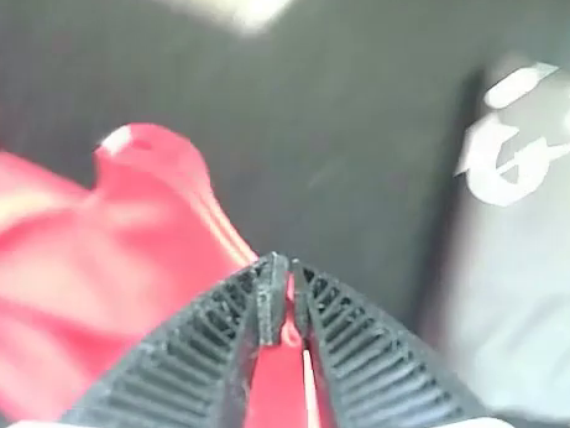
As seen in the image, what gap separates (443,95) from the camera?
0.254 metres

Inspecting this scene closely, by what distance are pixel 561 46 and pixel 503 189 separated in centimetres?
8.1

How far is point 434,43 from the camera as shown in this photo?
9.95 inches

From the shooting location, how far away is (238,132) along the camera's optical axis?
254mm

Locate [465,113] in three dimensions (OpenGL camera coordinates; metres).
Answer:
(0.085, 0.047, -0.255)

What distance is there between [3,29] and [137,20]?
57 mm

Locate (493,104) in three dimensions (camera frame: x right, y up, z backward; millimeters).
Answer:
(92, 48, -238)

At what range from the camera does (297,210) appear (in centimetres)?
25.7

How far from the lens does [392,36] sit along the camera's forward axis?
252mm

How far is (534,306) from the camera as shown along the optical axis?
237 millimetres

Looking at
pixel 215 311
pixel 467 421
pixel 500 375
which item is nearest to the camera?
pixel 467 421

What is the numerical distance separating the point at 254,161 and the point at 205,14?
6.9 cm

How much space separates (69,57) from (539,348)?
24.0 cm

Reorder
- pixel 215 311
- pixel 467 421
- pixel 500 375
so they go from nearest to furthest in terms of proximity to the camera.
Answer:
pixel 467 421, pixel 215 311, pixel 500 375

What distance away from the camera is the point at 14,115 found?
0.821ft

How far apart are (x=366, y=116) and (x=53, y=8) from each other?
0.476 ft

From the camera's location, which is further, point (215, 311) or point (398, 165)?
point (398, 165)

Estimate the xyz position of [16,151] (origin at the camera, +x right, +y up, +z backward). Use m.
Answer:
(-0.116, 0.027, -0.252)

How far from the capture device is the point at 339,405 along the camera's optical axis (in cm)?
8.9

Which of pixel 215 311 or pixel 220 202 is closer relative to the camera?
pixel 215 311

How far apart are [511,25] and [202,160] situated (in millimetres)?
157

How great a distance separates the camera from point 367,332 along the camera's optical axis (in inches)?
4.19

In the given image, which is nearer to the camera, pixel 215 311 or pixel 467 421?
pixel 467 421
